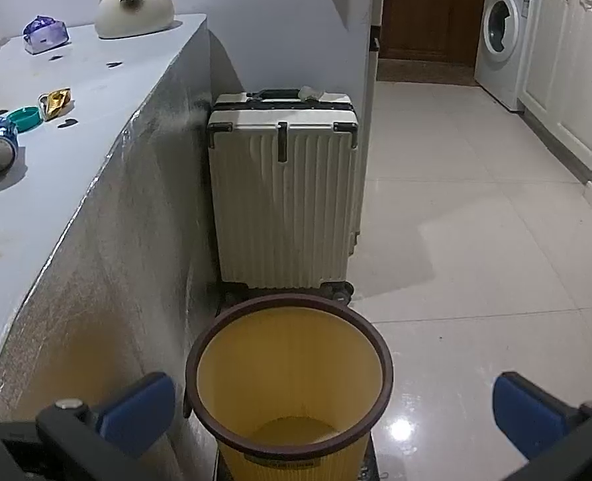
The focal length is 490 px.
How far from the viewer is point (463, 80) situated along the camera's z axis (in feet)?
9.80

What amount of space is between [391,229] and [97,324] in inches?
52.11

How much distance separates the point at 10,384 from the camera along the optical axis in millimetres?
276

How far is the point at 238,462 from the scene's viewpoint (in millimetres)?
568

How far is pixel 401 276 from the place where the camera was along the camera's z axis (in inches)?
57.42

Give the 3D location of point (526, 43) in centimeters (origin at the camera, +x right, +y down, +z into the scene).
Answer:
(120.5, -106.5, 227.7)

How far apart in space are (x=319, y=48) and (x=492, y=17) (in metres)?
1.98

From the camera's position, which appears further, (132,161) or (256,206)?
(256,206)

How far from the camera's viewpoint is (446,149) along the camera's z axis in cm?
216.1

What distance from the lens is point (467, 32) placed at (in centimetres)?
299.3

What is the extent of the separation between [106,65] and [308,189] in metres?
0.56

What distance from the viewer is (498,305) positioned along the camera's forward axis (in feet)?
4.44

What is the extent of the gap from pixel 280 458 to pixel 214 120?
79.4 centimetres

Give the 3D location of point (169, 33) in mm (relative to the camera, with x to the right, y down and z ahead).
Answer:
(-270, -434, 950)

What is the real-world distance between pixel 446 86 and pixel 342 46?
1.96m

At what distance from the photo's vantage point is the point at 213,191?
1.16 m

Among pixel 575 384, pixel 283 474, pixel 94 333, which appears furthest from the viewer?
pixel 575 384

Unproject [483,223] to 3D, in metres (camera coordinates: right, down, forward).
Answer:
(0.669, -0.065, 1.682)

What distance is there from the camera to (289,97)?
3.848ft

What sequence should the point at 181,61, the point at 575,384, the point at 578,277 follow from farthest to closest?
the point at 578,277 → the point at 575,384 → the point at 181,61

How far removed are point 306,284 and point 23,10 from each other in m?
1.09

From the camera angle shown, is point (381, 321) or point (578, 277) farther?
point (578, 277)
